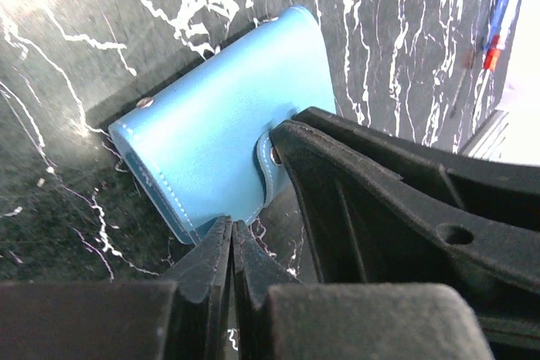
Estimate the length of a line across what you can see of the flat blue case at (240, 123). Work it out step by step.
Physical size ~ 6.9 cm
Edges: (202, 63), (282, 188)
Apparent size = sqrt((282 - 202)**2 + (188 - 63)**2) = 148 px
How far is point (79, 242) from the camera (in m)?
0.135
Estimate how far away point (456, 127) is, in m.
0.410
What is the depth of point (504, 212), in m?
0.114
